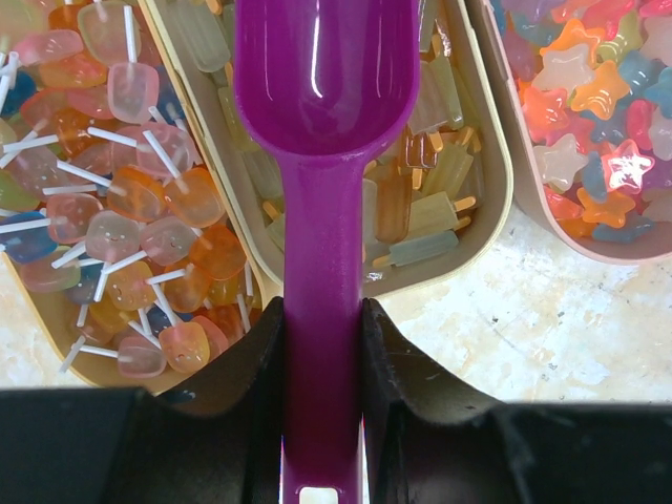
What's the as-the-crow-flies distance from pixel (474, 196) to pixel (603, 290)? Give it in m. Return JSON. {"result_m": 0.091}
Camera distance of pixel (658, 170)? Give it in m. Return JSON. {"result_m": 0.184}
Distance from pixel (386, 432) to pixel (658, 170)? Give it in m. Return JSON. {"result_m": 0.172}
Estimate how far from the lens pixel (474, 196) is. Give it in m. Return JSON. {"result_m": 0.182}
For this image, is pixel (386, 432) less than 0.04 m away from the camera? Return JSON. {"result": false}
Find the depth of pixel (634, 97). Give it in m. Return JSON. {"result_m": 0.180}
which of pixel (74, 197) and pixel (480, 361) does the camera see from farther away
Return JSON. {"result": "pixel (480, 361)"}
